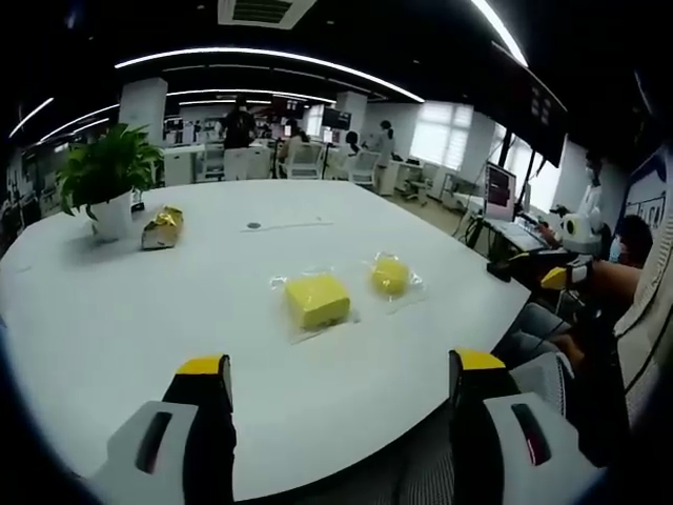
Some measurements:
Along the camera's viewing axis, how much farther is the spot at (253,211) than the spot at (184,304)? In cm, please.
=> around 39.0cm
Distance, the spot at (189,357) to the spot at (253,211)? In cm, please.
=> around 55.0cm
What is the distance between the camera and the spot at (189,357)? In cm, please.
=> around 23.0cm
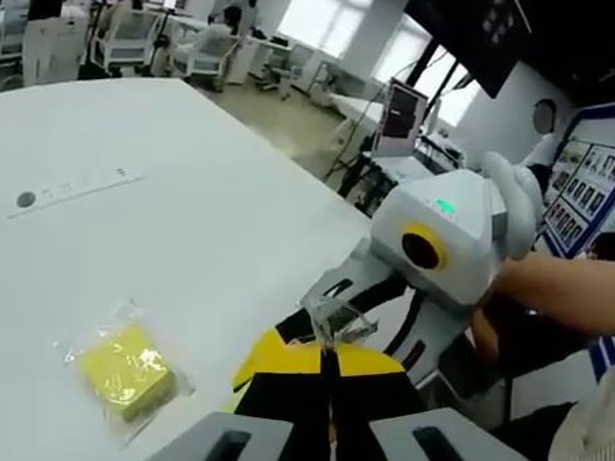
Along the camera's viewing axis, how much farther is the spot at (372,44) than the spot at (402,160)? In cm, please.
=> around 307.2cm
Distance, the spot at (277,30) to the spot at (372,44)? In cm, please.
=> around 193.6cm
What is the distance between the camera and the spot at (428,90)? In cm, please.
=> around 387.5cm
